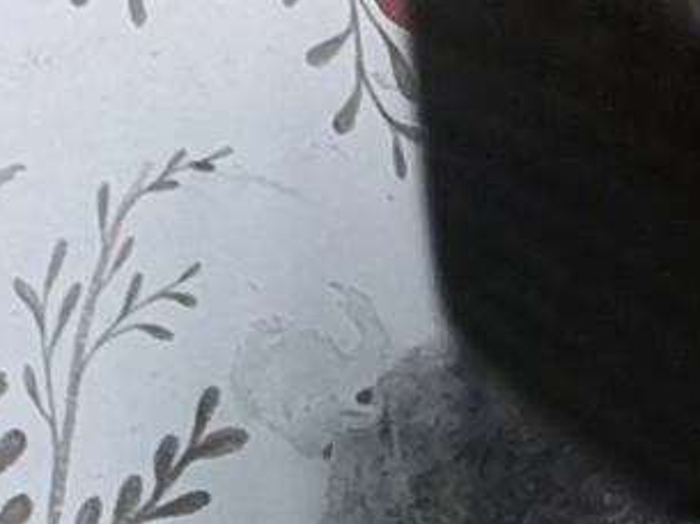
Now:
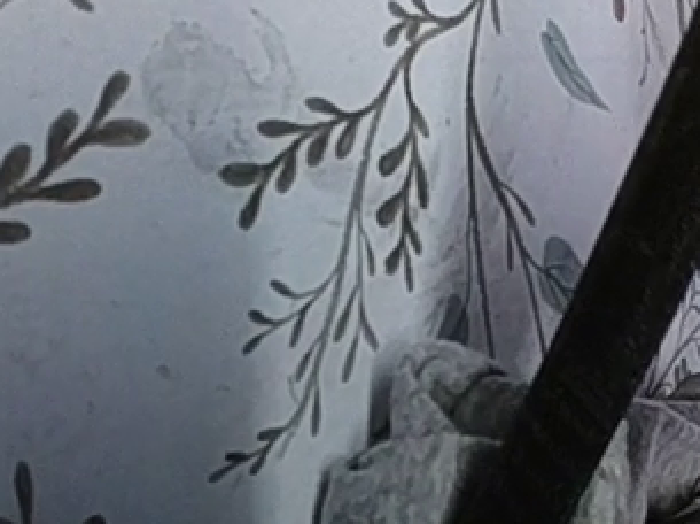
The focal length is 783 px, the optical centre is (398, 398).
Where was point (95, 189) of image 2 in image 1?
[205, 498]
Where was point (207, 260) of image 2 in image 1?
out of view
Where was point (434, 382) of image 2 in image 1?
moved
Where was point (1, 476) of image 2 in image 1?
out of view
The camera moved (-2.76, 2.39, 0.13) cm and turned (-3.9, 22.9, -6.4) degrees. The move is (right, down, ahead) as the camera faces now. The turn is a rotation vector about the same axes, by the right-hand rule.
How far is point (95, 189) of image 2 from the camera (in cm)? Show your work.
Match in image 1: (205, 498)
Lens distortion: too large to triangulate
Estimated depth ≈ 7.7 cm
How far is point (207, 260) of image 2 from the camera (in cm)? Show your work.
Match in image 1: out of view, so can't triangulate
Estimated depth ≈ 8.8 cm
